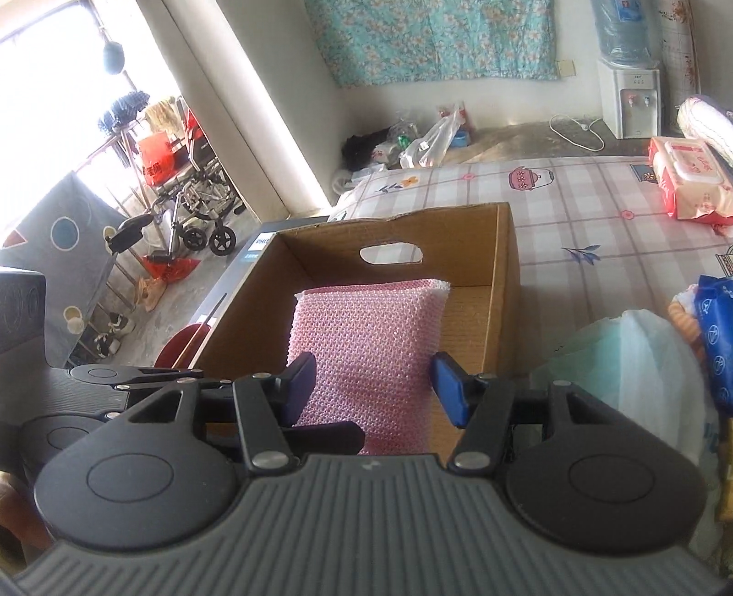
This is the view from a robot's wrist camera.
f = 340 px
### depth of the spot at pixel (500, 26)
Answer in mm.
Close to 1269 millimeters.

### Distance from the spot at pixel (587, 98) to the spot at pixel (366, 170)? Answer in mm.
Just about 1285 millimeters.

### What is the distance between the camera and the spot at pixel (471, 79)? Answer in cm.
Approximately 155.9 centimeters.

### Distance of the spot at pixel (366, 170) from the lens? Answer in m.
Roughly 1.779 meters.

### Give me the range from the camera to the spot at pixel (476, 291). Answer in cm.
It's 42.2 centimeters away.

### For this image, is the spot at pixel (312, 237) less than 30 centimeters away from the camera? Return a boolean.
false

